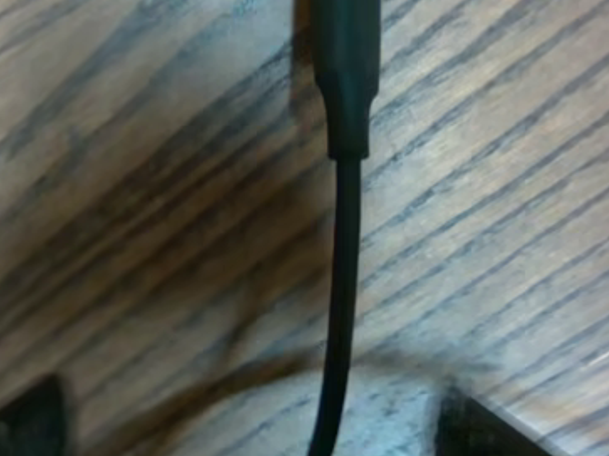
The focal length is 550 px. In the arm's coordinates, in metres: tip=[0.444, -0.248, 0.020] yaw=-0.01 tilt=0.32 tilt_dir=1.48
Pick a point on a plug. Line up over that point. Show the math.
Plug: pixel (339, 47)
Going straight down, the gripper lands at: (251, 354)
Gap right in the image ~ 0.014 m
Gap up in the image ~ 0.062 m
Image right, in the arm's axes = (cos(yaw), sin(yaw)) = (cos(-0.01), sin(-0.01)) = (1.000, -0.010)
Image up, in the arm's axes = (-sin(yaw), cos(yaw)) = (0.010, 1.000)
Move = gap right * image right + gap up * image up = 0.014 * (1.000, -0.010) + 0.062 * (0.010, 1.000) = (0.015, 0.062) m
New position = tip + move = (0.444, -0.248) + (0.015, 0.062) = (0.459, -0.186) m
Distance to move = sqrt(0.015**2 + 0.062**2) = 0.064 m
Lined up to begin with (within 0.02 m)? 0.064 >= 0.02, so no
